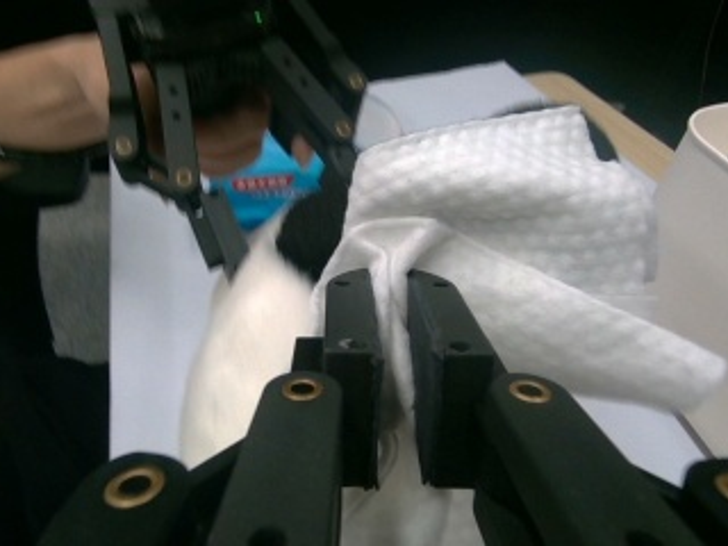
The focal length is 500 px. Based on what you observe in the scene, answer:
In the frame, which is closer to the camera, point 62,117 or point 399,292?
point 399,292

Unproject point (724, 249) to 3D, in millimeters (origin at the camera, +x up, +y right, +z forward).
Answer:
(12, 183, 261)

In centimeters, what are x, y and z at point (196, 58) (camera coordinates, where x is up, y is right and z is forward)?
(8.1, -6.3, 18.2)

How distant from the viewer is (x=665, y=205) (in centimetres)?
29.6

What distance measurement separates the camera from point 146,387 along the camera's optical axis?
0.32 meters

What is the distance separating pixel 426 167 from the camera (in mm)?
127

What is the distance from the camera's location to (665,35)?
1.39m

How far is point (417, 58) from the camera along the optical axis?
89.3cm

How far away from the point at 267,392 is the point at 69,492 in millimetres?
364

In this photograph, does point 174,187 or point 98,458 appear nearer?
point 174,187

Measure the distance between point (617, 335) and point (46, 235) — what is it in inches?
63.20

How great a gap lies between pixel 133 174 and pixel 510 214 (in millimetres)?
127

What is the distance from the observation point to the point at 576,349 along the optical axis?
4.69 inches

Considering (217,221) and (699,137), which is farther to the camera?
(699,137)

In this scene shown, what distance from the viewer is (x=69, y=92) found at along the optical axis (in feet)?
0.96

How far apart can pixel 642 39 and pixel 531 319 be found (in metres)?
1.56

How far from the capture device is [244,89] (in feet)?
0.72

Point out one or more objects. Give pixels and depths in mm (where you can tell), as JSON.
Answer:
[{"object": "blue pack", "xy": [280, 174], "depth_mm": 380}, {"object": "wipe", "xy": [501, 228], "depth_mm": 132}, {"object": "toy", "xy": [246, 331]}]
